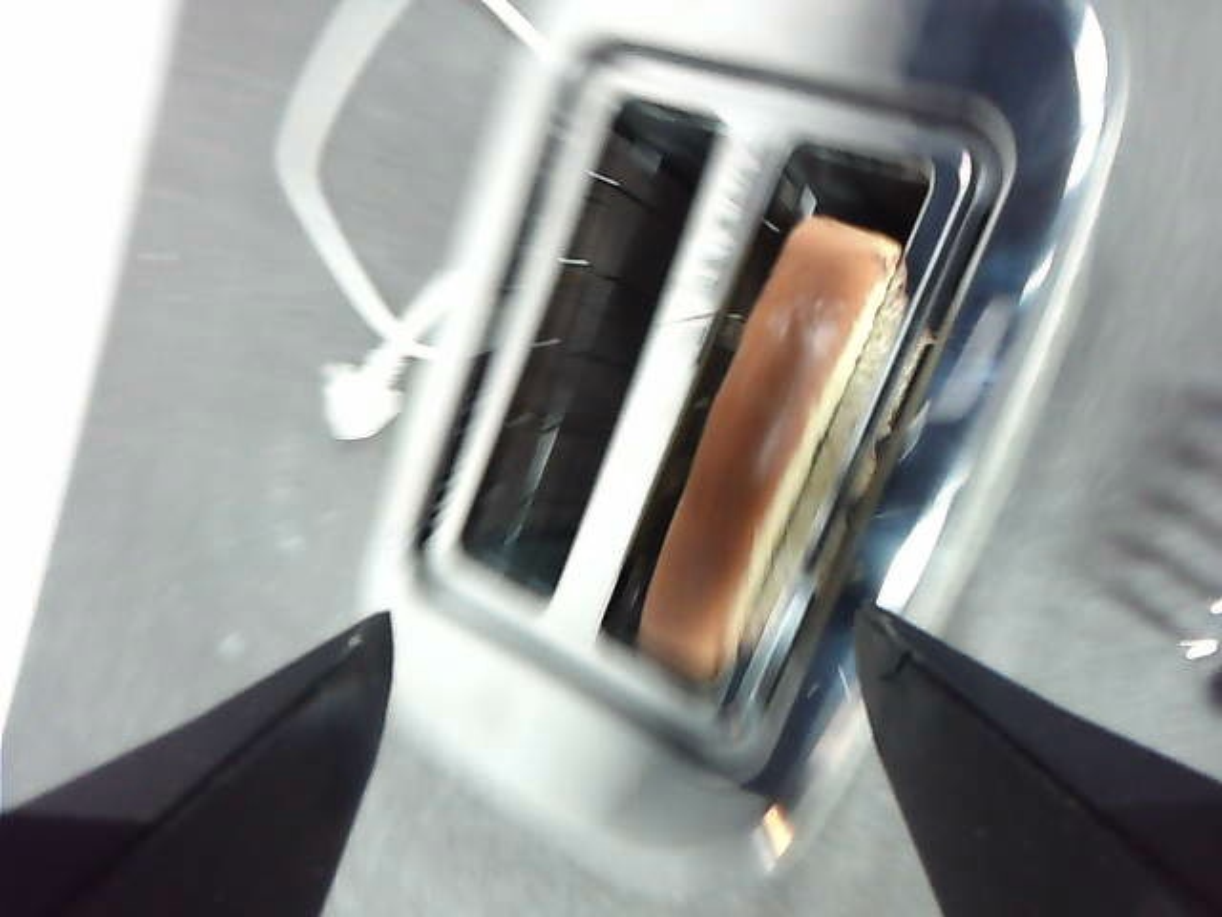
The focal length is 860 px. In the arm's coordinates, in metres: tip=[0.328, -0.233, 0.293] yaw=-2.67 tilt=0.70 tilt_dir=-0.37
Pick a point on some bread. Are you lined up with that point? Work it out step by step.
Bread: pixel (825, 319)
Where the gripper would land if lowered vertically: (805, 614)
Error right in the picture ≈ 0.018 m
Error up in the picture ≈ 0.062 m
Picture right, in the arm's axes = (cos(yaw), sin(yaw)) = (cos(-2.67), sin(-2.67)) = (-0.891, -0.454)
Picture up, in the arm's axes = (-sin(yaw), cos(yaw)) = (0.454, -0.891)
Move = error right × picture right + error up × picture up = 0.018 × (-0.891, -0.454) + 0.062 × (0.454, -0.891) = (0.012, -0.063) m
Target = tip + move = (0.328, -0.233) + (0.012, -0.063) = (0.340, -0.296) m
Length of the move = √(0.012² + (-0.063)²) = 0.064 m
Lined up (within 0.02 m)? 0.064 ≥ 0.02, so no
